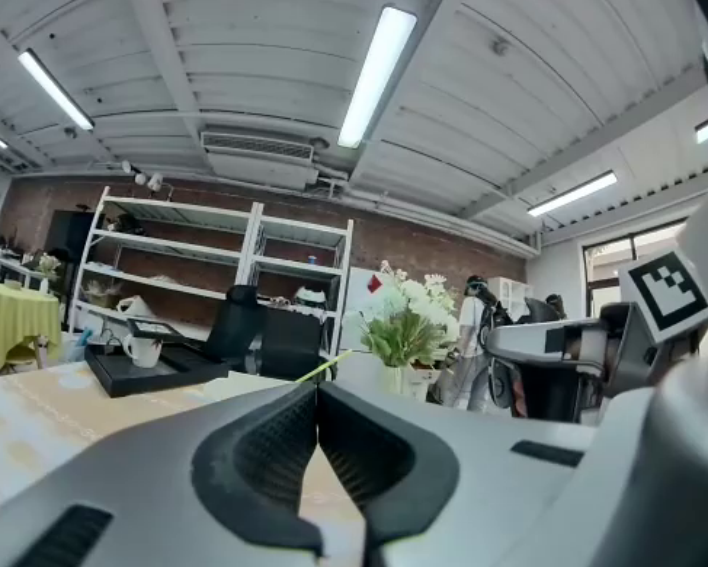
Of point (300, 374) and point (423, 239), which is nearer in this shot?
point (300, 374)

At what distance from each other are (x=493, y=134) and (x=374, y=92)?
1.421 meters

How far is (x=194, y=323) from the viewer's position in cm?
209.4

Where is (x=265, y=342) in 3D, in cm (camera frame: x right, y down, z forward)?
(-66.1, 45.6, 154.1)

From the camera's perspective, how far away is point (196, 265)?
221.2cm

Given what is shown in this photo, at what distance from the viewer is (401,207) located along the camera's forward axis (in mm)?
2833

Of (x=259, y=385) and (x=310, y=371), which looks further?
(x=310, y=371)

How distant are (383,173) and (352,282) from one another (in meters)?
1.587

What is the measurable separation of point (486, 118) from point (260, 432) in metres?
2.607

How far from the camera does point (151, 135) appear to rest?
1.764 metres

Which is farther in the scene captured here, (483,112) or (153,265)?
(153,265)

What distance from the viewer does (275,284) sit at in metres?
2.485

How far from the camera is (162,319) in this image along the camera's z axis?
190.4cm

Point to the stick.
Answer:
(326, 365)

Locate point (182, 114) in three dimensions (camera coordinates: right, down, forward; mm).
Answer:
(-1600, -1682, 1387)

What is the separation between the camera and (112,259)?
5.738ft

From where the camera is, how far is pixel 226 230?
2389mm

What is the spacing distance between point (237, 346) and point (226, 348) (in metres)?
0.095
